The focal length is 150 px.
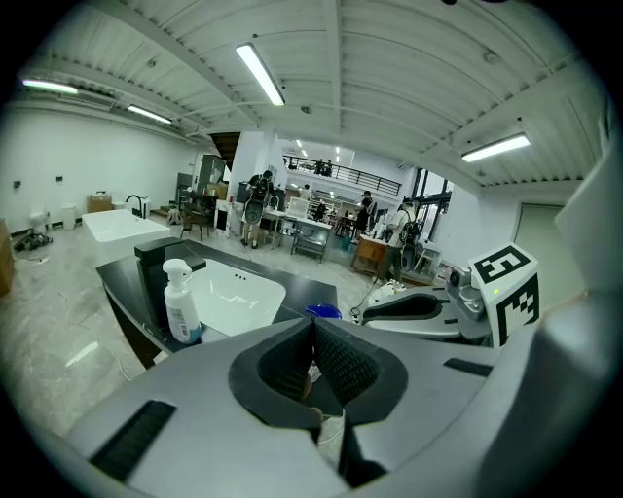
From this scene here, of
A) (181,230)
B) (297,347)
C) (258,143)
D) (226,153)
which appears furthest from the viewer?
(226,153)

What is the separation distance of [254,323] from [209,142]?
19.664 ft

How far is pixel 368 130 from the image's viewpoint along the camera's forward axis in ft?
8.258

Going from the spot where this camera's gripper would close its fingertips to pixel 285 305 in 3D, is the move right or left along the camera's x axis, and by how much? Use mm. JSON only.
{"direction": "left", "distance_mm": 89}

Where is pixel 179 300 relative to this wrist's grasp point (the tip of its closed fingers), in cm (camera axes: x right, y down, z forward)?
(-22.4, 3.1, 7.6)

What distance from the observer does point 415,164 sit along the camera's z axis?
9.097ft

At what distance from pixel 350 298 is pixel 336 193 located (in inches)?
135.54

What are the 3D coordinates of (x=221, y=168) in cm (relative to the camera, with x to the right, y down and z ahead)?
(-280.8, -248.6, 385.0)

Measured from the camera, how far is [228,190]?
3.569 metres

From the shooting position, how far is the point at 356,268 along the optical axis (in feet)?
10.307

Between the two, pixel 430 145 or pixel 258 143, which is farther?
pixel 258 143

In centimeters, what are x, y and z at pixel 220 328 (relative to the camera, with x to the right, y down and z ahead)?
(-22.9, 20.1, 31.0)

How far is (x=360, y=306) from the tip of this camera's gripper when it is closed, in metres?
2.077

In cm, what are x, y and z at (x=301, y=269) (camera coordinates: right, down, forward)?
(-18.9, 39.0, 263.7)

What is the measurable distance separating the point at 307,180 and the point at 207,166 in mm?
3073

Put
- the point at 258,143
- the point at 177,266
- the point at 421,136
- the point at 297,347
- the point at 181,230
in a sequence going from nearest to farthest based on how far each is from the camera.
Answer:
the point at 297,347 → the point at 177,266 → the point at 421,136 → the point at 181,230 → the point at 258,143

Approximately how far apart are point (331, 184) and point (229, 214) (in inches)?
121.85

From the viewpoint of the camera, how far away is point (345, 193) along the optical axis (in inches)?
174.16

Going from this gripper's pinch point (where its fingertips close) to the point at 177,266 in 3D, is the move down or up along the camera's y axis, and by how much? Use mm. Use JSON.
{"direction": "up", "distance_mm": 24}

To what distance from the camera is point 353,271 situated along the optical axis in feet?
10.344

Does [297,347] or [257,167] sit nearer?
[297,347]

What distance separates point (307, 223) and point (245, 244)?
4.678ft

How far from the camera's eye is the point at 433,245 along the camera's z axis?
3.434 meters

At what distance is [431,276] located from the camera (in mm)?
3463

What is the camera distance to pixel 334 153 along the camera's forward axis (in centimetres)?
406.0

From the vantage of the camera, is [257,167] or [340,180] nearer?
[257,167]

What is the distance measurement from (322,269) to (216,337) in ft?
8.678
